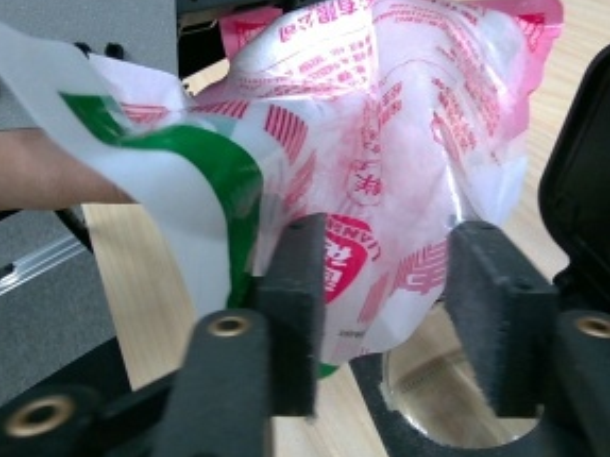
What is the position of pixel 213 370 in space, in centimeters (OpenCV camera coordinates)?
(-1.2, 1.9, 6.2)

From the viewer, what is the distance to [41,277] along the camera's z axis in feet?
4.279

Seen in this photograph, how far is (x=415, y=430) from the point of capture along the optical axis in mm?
141

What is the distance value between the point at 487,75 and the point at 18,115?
145 mm

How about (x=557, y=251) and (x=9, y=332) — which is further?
(x=9, y=332)

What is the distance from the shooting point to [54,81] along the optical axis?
0.107 metres

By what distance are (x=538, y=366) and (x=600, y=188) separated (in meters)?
0.091

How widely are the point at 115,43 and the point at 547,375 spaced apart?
4.47 inches

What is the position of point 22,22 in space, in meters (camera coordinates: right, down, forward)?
(-0.060, -0.044, 0.103)

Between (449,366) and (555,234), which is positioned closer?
(555,234)

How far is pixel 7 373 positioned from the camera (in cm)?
112.2

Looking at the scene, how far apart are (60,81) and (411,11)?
11.2cm

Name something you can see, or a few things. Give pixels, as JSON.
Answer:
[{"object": "clear jar", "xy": [441, 394]}]

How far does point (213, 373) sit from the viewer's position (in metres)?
0.061

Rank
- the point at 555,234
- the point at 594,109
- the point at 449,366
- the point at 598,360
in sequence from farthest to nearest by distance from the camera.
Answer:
the point at 449,366, the point at 555,234, the point at 594,109, the point at 598,360

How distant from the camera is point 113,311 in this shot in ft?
1.038

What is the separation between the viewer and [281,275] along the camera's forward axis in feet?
0.258

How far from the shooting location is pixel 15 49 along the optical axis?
0.102m
